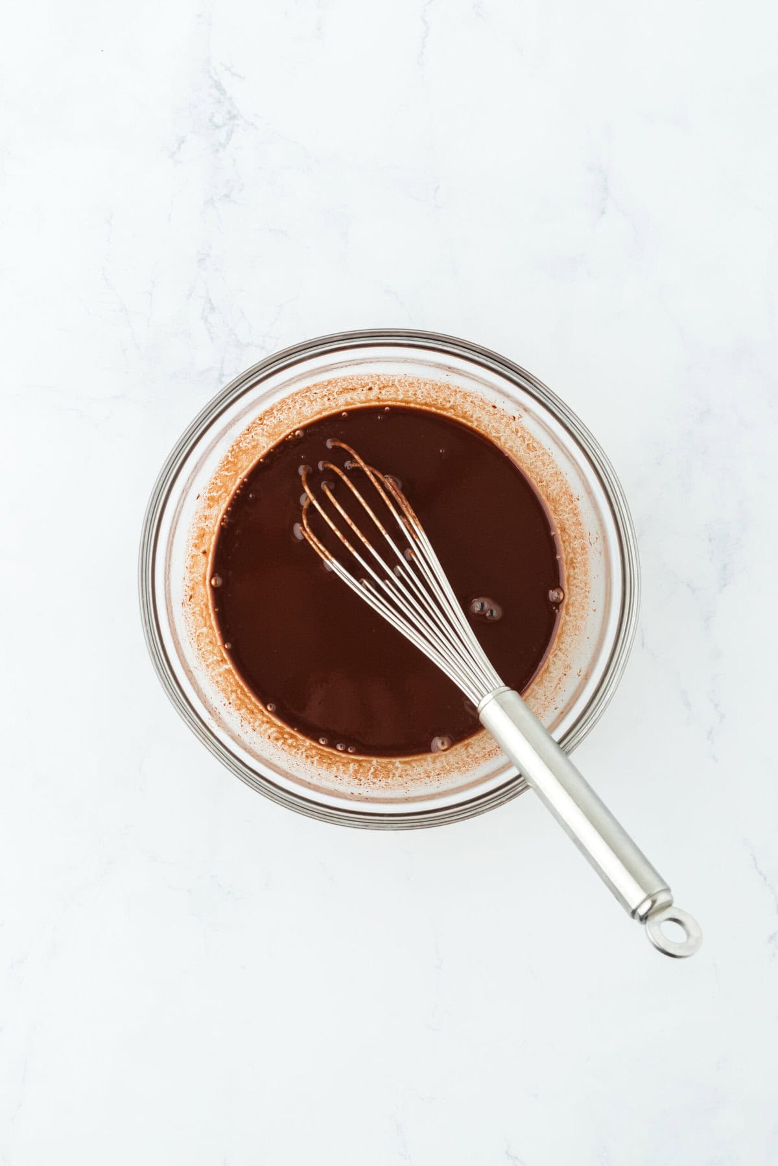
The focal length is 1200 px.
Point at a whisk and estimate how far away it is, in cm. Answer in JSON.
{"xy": [465, 664], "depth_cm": 48.2}
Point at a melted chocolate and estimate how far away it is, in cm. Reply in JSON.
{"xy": [341, 629], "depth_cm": 52.5}
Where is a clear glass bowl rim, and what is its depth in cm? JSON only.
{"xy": [440, 349], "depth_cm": 52.3}
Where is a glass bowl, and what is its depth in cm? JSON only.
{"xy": [354, 385], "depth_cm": 53.9}
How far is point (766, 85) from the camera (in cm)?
56.9
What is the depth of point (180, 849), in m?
0.57
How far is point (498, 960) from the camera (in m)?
0.57
